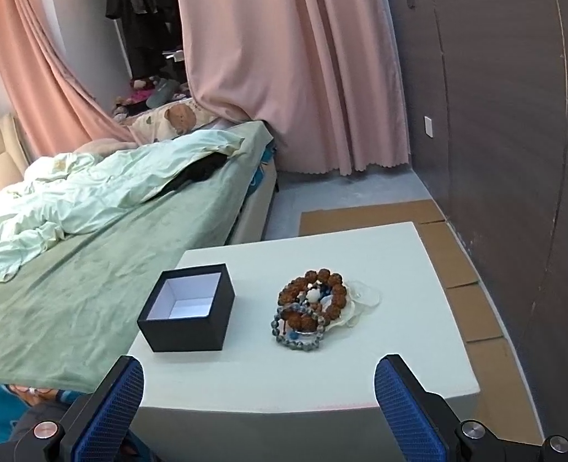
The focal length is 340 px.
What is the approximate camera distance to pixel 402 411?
85 mm

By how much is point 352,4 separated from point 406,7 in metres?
0.324

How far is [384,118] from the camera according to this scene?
1.760 m

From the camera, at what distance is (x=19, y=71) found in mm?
1714

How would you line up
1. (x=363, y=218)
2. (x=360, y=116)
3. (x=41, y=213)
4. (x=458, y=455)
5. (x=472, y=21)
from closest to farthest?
1. (x=458, y=455)
2. (x=472, y=21)
3. (x=41, y=213)
4. (x=363, y=218)
5. (x=360, y=116)

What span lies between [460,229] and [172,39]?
2349 millimetres

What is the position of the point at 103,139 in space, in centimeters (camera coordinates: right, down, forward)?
(-111.6, -60.6, 188.1)

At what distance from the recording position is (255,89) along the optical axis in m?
1.778

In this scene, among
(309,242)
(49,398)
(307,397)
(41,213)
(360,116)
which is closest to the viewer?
(307,397)

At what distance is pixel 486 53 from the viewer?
0.728m

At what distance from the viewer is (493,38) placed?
0.659 metres

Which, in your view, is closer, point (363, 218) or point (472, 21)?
point (472, 21)

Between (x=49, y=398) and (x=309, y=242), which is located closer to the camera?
(x=49, y=398)

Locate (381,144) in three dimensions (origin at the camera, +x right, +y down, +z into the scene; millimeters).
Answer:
(558, -499, 1853)

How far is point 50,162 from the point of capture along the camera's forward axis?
1.472 metres

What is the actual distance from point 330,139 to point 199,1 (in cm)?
109.9

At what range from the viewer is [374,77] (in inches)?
65.51

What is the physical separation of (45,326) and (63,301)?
75 millimetres

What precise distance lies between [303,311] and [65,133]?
2407 mm

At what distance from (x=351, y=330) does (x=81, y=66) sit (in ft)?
8.358

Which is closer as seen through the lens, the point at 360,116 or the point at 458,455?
the point at 458,455

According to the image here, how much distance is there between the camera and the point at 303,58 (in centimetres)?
166.0

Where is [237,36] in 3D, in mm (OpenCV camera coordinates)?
(-227, -1051, 1602)
